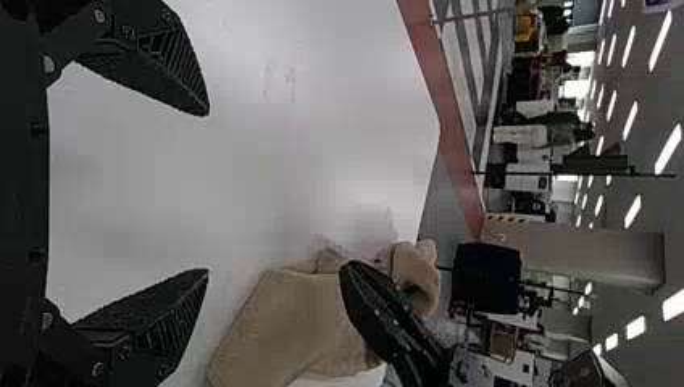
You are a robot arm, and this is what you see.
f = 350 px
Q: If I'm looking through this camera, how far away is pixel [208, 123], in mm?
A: Roughly 284 mm from the viewpoint.
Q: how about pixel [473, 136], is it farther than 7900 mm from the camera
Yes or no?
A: No
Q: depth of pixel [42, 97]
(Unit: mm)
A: Around 92 mm.
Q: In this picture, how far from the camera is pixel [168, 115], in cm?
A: Roughly 25 cm from the viewpoint.
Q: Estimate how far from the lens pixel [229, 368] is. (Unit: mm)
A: 303 mm, roughly.
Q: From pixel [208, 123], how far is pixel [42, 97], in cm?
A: approx 20 cm
